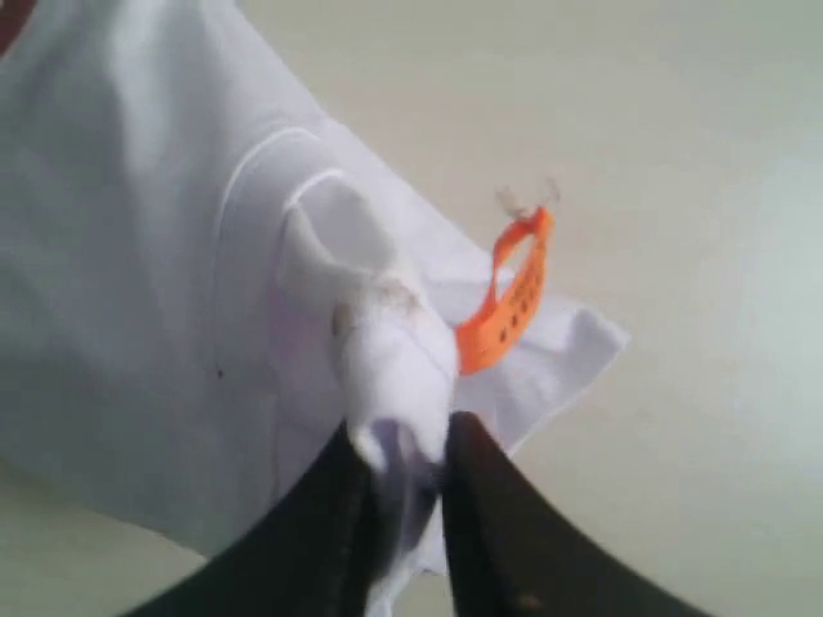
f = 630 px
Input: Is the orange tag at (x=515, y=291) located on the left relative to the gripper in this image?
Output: No
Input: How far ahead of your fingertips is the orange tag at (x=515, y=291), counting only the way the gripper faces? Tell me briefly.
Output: Roughly 20.5 cm ahead of the tips.
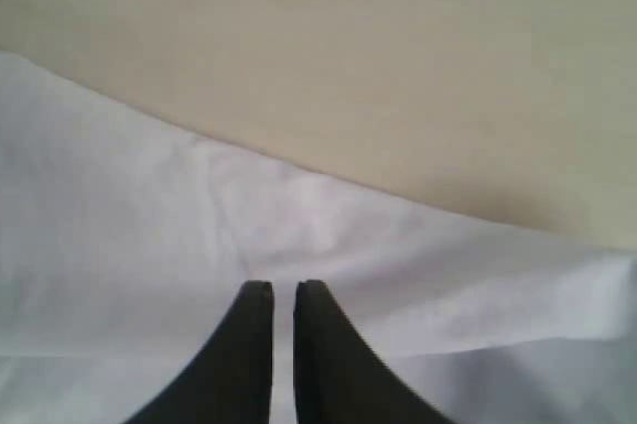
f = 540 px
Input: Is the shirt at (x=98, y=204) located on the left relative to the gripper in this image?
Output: Yes
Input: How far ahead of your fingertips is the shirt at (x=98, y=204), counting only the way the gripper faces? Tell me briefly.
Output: Roughly 12.6 cm ahead of the tips.
